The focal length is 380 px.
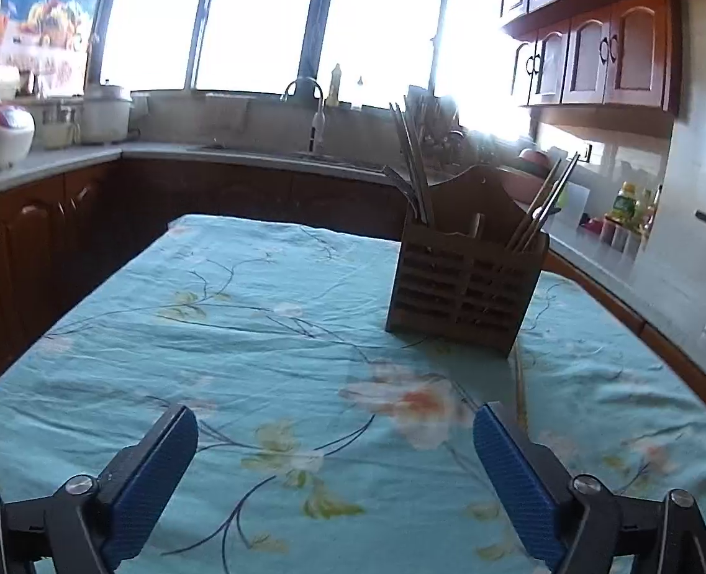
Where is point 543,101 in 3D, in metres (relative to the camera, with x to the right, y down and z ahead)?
(0.838, -0.812, 1.388)

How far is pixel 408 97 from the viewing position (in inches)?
63.41

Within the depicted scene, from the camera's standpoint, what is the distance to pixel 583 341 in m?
0.449

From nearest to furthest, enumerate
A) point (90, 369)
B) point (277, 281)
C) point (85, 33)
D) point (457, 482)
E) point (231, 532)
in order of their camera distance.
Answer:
1. point (231, 532)
2. point (457, 482)
3. point (90, 369)
4. point (277, 281)
5. point (85, 33)

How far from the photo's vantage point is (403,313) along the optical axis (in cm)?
38.8

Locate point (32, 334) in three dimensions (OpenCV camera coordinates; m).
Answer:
(-0.956, 0.133, 0.845)

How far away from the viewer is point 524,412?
29.8cm

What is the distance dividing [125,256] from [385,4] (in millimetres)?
1836

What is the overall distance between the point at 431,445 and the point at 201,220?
1.778ft

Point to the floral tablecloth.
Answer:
(239,341)

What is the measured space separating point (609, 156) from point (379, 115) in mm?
1090

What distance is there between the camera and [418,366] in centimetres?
34.2

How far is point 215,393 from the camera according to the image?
25.5 centimetres

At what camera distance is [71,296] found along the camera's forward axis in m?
1.060

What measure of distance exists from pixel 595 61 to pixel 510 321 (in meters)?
1.270

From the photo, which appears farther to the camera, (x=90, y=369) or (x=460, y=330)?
(x=460, y=330)

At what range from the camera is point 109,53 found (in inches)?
64.19

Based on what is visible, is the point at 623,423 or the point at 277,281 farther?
the point at 277,281
